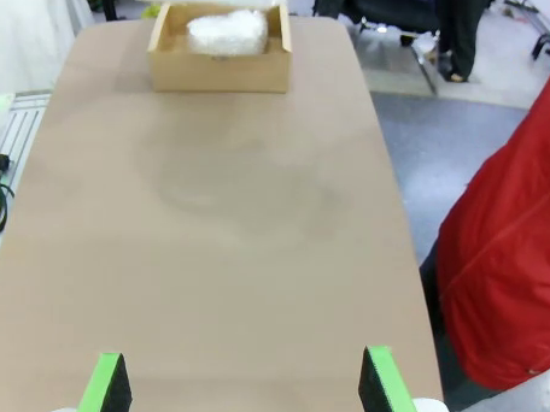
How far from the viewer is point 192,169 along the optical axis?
0.657 m

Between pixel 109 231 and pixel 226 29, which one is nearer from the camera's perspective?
pixel 109 231

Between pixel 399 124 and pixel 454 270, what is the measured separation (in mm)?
1564

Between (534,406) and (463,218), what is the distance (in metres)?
1.218

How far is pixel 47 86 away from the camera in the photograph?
1950 millimetres

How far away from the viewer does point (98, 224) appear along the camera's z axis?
58.9cm

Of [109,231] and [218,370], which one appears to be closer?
[218,370]

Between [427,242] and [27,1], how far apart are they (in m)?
1.972

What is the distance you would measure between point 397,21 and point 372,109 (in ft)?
4.821

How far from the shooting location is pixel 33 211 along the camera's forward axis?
1.948 feet

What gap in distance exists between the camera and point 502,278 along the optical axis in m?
0.542

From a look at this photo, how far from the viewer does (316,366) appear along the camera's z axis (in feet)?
1.625

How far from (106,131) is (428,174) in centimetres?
157.7

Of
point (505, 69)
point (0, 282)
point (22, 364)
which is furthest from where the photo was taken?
point (505, 69)

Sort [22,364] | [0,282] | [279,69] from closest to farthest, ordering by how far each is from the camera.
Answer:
[22,364], [0,282], [279,69]

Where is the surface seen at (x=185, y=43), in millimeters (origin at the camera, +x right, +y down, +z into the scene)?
(-177, -332, 841)

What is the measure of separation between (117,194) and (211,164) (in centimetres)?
15.0

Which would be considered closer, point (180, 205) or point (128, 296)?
point (128, 296)

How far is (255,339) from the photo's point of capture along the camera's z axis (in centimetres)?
51.0

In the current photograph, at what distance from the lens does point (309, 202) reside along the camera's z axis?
63.6 centimetres

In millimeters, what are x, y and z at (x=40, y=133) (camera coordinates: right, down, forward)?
(-408, -135, 690)

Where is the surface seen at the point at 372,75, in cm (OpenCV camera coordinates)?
(54.1, -72.3, 232.6)

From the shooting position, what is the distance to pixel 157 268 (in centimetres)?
55.6
